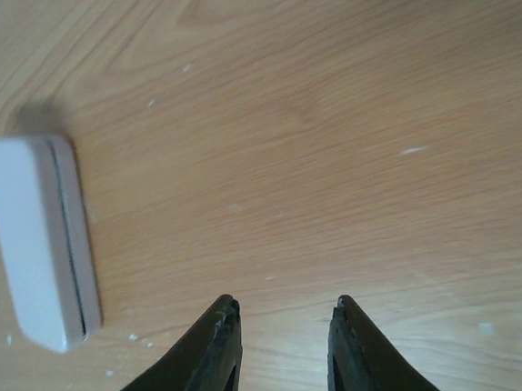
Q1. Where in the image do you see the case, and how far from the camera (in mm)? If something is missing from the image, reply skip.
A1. x=44, y=239, 250 mm

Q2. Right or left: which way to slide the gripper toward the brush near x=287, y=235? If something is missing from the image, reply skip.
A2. skip

